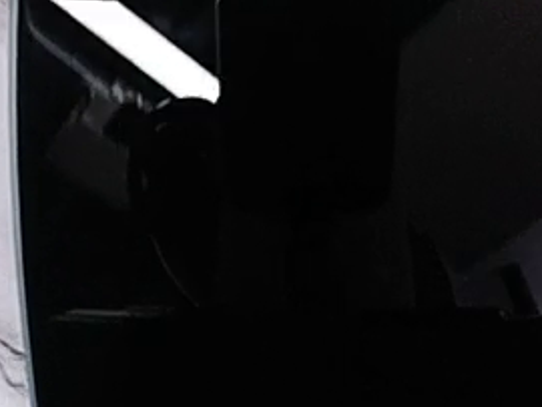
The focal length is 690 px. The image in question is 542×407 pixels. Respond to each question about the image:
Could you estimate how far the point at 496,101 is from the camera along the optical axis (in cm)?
7.9

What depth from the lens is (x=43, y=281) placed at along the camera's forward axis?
0.270ft

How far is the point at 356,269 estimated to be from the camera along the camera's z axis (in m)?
0.08

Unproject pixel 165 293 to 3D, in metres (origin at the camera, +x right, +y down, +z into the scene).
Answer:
(-0.013, 0.011, 0.082)

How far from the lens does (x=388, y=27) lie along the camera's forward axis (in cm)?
7.9

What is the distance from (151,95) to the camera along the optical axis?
0.08m

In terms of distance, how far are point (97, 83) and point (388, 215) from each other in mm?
38

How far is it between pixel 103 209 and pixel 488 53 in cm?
5.0

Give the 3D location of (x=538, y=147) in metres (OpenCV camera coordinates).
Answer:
(0.032, -0.007, 0.079)

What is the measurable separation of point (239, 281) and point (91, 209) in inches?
0.78

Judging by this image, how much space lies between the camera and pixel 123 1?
0.260ft

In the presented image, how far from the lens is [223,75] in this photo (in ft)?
0.26

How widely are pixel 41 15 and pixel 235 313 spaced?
43mm

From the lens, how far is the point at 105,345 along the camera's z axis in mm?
82

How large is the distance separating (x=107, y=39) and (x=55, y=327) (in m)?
0.04

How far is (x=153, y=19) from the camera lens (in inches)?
3.13

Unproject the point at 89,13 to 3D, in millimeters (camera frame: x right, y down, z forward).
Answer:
(-22, -23, 80)
